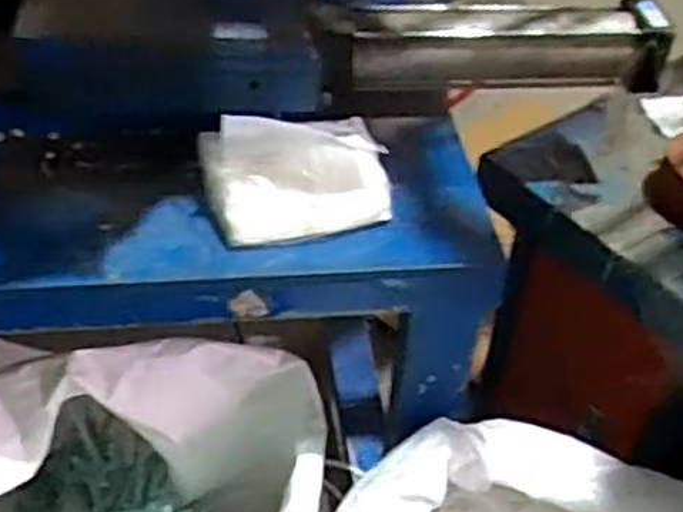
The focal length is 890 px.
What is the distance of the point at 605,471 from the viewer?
71.5cm

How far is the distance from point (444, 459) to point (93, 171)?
0.346 metres

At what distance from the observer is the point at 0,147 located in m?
0.664

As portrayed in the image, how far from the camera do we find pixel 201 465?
86.1 cm

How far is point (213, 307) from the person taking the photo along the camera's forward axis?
0.612 metres

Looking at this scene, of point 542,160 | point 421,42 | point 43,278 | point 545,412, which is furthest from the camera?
point 545,412

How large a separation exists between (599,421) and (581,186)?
289 mm

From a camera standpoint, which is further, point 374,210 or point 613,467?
point 613,467

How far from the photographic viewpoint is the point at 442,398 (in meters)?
0.730

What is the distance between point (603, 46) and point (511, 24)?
0.256 ft

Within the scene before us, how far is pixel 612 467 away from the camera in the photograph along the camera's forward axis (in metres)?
0.719

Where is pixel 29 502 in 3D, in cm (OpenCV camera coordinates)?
(-35.3, 27.9, 100.2)

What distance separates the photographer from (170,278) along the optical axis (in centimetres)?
59.6

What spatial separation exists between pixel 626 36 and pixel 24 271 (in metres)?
0.496

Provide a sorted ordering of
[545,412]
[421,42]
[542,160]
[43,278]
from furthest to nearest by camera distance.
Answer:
[545,412] > [542,160] > [421,42] > [43,278]

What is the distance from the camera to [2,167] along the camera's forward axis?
2.165ft

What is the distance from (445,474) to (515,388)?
47.2 cm

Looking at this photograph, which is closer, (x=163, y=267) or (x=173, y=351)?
(x=163, y=267)

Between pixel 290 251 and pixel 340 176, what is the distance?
0.070 metres

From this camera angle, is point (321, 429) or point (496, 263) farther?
point (321, 429)

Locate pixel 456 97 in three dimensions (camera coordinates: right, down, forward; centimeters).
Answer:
(10.6, -14.5, 81.5)

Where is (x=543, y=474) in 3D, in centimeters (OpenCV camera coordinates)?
(16.5, 17.8, 71.5)

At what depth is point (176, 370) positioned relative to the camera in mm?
725
